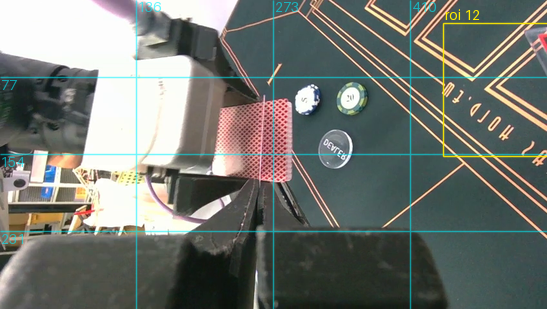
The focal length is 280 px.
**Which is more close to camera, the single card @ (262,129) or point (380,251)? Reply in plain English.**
Comparing the single card @ (262,129) and point (380,251), the smaller distance from the camera belongs to point (380,251).

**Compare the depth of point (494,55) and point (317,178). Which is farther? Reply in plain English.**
Looking at point (494,55) and point (317,178), the one further back is point (317,178).

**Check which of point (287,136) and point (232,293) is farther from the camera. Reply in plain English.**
In this photo, of point (287,136) and point (232,293), the more distant one is point (287,136).

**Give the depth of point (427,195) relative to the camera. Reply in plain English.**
From the lens, point (427,195) is about 268 millimetres away.

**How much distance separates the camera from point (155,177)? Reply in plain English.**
The z-distance from the camera to point (155,177) is 166 millimetres.

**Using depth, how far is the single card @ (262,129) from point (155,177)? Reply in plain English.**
Measured in 3D, the distance from the single card @ (262,129) to point (155,177) is 92 millimetres.

